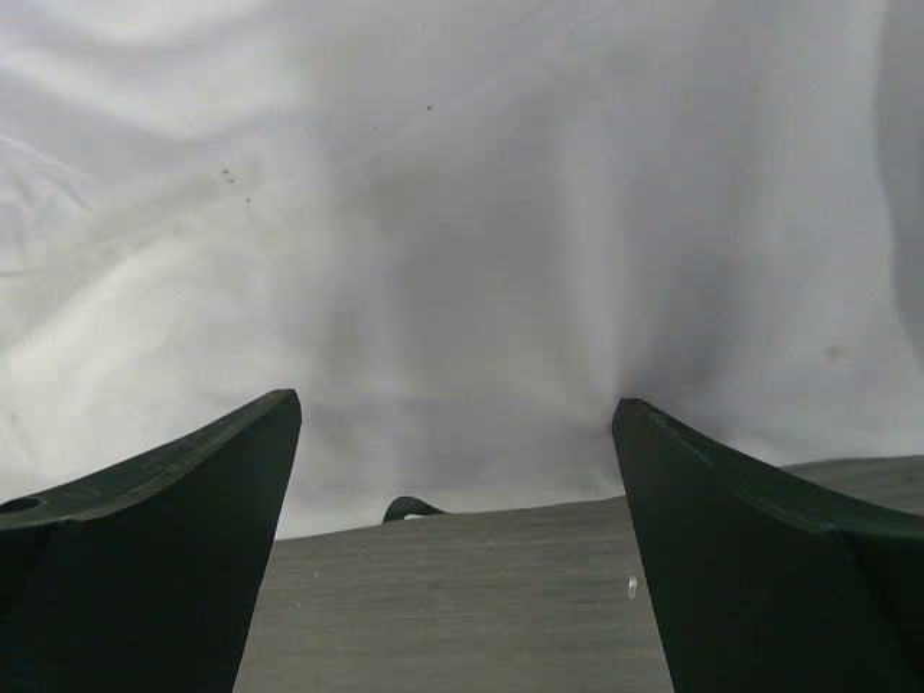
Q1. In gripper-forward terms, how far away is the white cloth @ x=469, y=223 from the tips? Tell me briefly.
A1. 3.7 cm in the pointing direction.

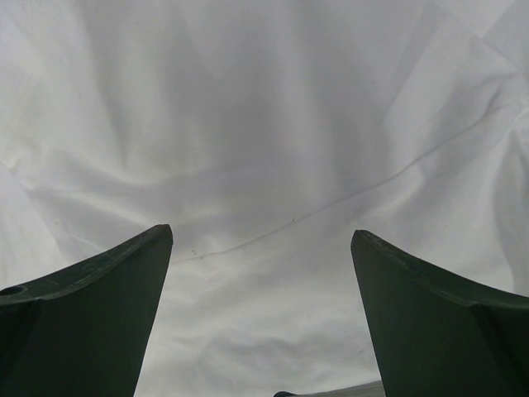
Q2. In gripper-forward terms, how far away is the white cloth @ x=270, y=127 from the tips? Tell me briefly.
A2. 4.5 cm in the pointing direction.

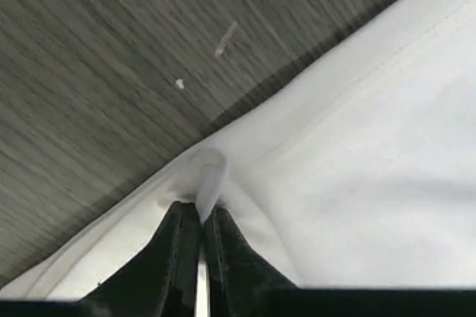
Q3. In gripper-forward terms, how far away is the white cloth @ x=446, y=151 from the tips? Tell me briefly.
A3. 3.0 cm in the pointing direction.

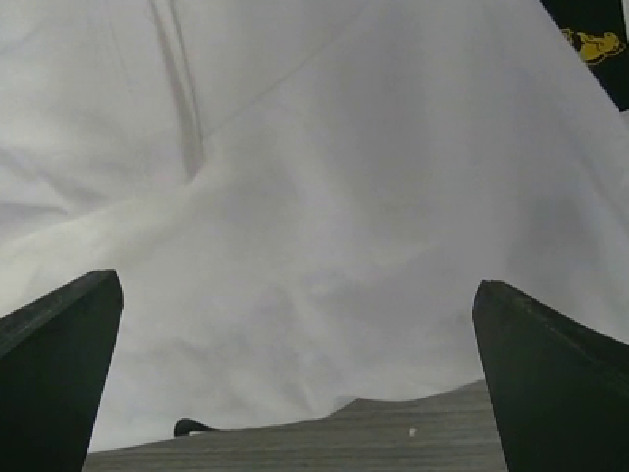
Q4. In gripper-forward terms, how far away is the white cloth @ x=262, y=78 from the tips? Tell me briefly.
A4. 8.2 cm in the pointing direction.

